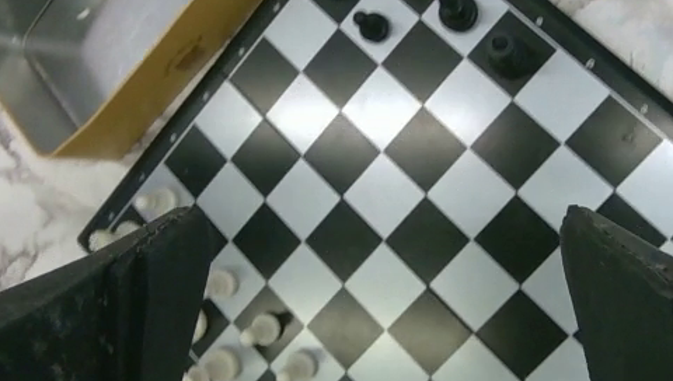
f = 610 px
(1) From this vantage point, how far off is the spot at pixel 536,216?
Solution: ~281 mm
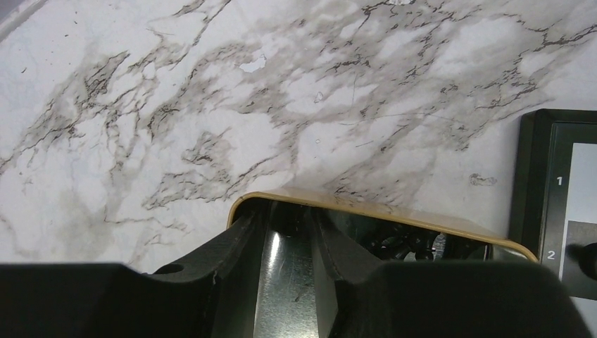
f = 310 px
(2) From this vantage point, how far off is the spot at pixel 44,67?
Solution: ~214 mm
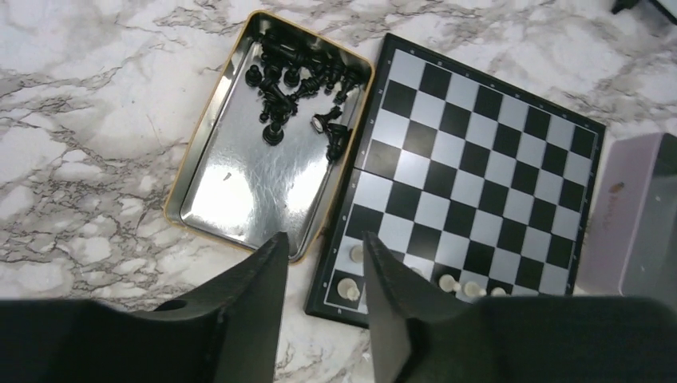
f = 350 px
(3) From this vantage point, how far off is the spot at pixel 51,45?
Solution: ~293 mm
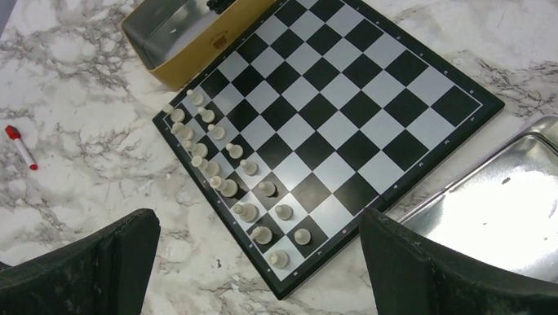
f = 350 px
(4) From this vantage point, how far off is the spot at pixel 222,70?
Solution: ~448 mm
